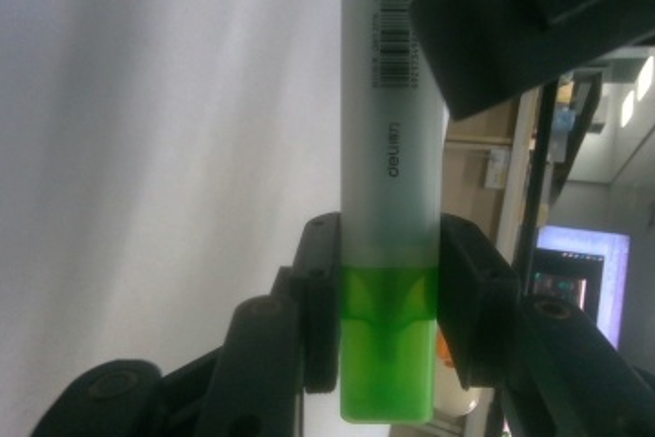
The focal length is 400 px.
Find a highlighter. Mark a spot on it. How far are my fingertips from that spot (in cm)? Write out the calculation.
Where the fingertips would meet: at (383, 241), depth ~ 11.2 cm
Highlighter: at (392, 97), depth ~ 7.6 cm
Forward = object depth - fingertip depth = 7.6 - 11.2 = -3.6 cm
Right of the fingertips ~ -0.1 cm
Down from the fingertips ~ -3.0 cm
Distance = sqrt(forward**2 + right**2 + down**2) = sqrt((-3.6)**2 + (-0.1)**2 + (-3.0)**2) = 4.7 cm
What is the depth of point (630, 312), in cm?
316.9
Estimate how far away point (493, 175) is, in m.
1.595
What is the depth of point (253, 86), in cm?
16.5
